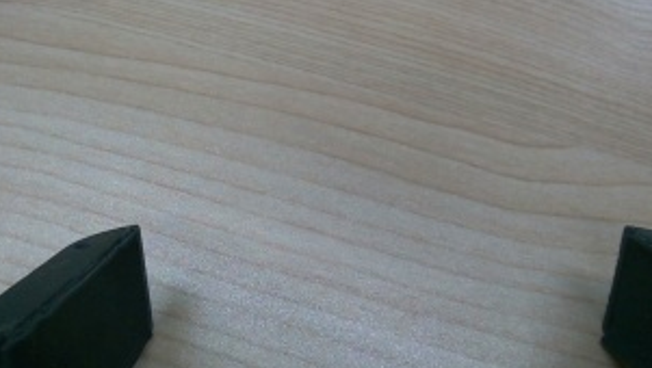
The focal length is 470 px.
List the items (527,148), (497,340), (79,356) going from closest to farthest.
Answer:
(79,356), (497,340), (527,148)

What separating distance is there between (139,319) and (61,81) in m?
0.081

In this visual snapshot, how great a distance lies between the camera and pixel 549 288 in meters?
0.098

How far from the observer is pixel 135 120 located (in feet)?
0.400

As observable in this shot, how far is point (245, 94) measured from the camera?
12.6 centimetres

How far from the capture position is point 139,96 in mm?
126

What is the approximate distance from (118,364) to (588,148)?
0.112 meters

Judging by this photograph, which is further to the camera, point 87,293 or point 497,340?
point 497,340

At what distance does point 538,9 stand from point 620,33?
2.4 cm

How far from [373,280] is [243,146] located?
0.046 m

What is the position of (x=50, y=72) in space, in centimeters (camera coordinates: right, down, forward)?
(-7.5, -3.0, 13.1)

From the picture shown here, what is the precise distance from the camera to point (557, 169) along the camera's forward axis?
112 millimetres

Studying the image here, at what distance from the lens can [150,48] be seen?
13.4 centimetres

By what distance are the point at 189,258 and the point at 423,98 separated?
0.071 metres

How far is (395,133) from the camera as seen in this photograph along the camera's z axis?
118 millimetres

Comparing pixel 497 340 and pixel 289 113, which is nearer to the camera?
pixel 497 340

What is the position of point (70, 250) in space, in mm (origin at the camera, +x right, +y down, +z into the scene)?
(-38, 10, 71)

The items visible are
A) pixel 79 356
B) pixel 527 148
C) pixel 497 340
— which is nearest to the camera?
pixel 79 356

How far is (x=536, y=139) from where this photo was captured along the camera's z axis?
117mm

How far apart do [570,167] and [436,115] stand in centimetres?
3.5

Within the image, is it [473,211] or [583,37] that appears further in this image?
[583,37]

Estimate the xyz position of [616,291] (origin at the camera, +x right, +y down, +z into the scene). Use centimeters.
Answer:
(5.0, 1.9, 7.9)

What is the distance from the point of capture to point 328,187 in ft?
0.364
